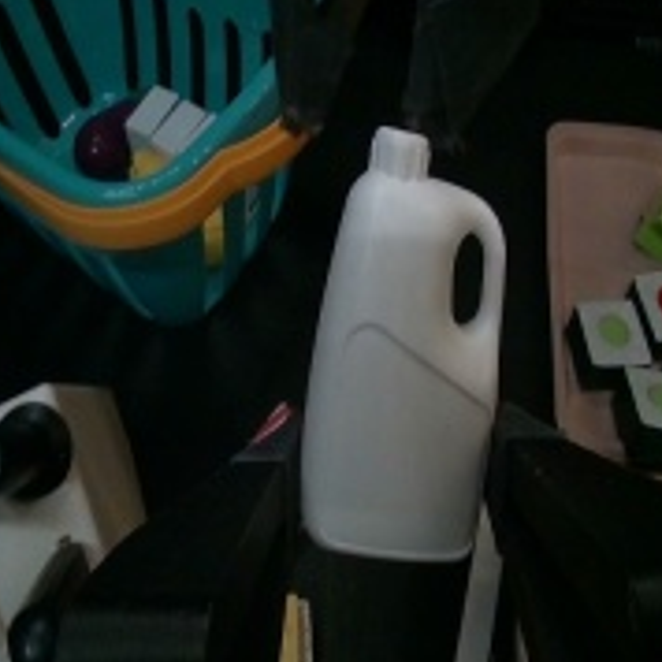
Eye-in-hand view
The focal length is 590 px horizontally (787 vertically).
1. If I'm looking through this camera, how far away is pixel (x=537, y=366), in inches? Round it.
12
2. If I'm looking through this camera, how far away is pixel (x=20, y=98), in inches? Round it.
14
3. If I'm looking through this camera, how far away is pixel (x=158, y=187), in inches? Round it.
9
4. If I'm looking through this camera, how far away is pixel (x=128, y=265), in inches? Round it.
10
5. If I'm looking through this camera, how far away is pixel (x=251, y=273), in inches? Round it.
13
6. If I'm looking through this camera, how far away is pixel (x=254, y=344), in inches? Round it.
13
